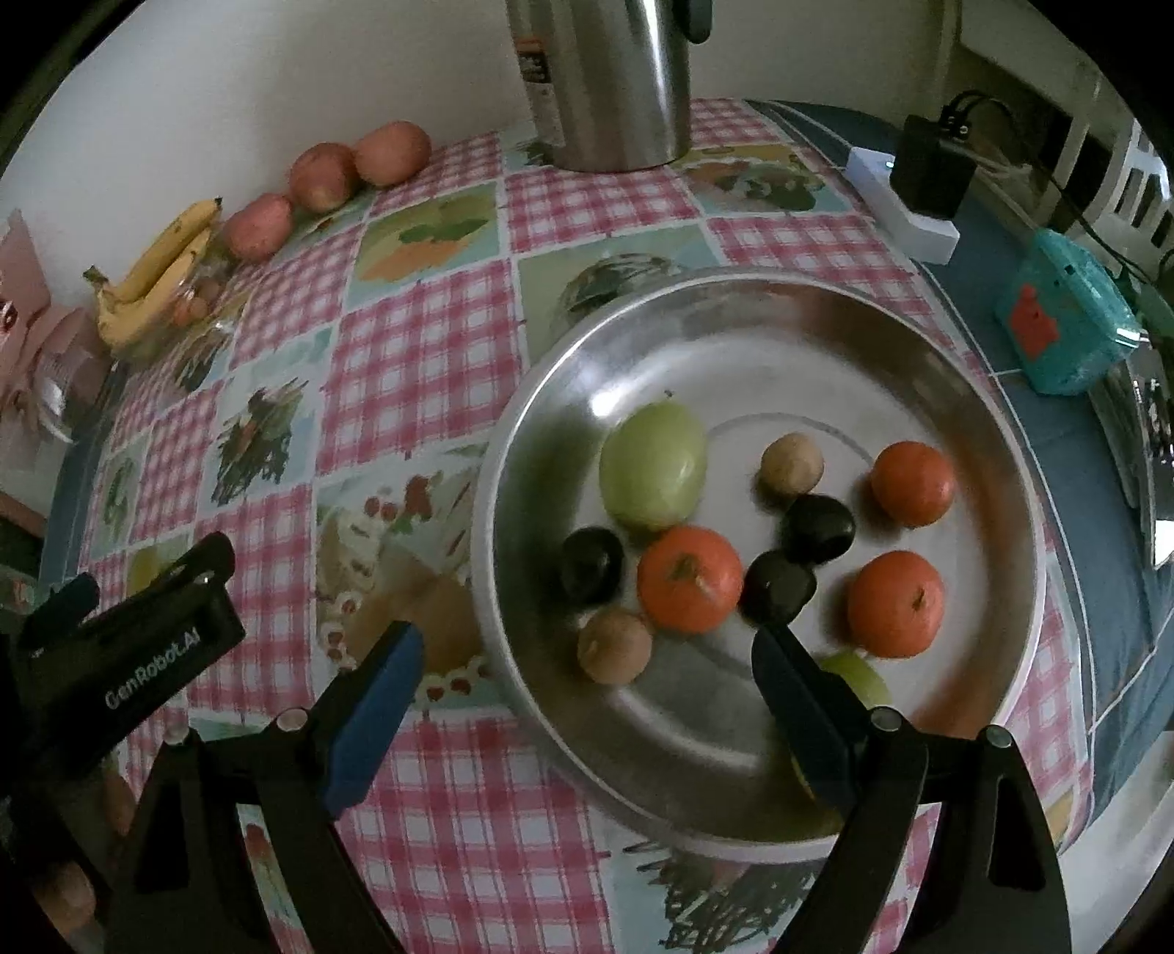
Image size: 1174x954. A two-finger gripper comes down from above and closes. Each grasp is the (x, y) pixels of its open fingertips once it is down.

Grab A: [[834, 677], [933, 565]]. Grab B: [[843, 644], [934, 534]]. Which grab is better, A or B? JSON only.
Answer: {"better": "A", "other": "blocked"}

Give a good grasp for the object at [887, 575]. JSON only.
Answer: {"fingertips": [[865, 534], [892, 687]]}

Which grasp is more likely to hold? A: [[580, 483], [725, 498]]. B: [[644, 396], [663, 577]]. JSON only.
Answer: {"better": "A", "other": "finger_hits_object"}

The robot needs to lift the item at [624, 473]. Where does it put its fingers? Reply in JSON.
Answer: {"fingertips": [[583, 462], [728, 638]]}

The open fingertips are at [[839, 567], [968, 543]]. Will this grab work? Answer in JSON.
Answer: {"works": false, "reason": "slips"}

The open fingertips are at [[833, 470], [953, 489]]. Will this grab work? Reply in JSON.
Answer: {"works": true}

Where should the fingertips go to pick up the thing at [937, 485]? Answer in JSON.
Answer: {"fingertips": [[861, 438], [934, 550]]}

